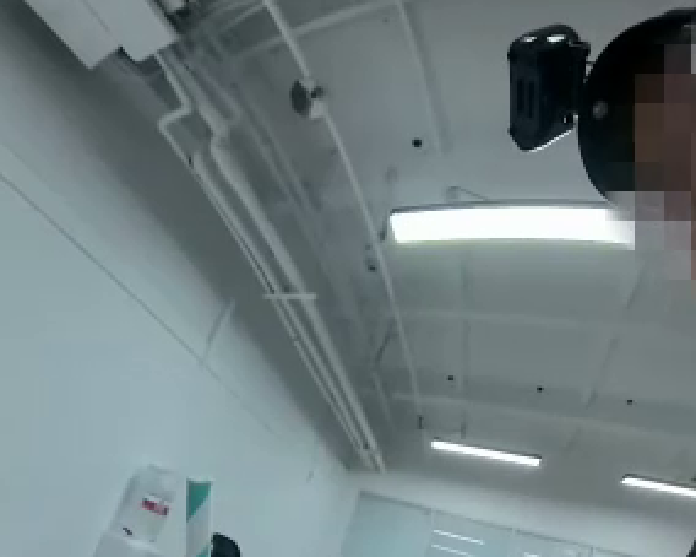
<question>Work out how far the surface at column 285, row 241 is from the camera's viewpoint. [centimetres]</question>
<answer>Approximately 253.0 centimetres.</answer>
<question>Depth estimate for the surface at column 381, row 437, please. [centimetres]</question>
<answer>Approximately 487.9 centimetres.</answer>
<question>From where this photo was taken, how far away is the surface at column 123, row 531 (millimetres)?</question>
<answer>Approximately 1410 millimetres.</answer>
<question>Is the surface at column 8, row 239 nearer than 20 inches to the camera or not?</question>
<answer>Nope.</answer>
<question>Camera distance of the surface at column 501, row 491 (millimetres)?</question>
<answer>Approximately 4429 millimetres.</answer>
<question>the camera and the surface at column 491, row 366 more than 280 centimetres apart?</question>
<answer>Yep.</answer>
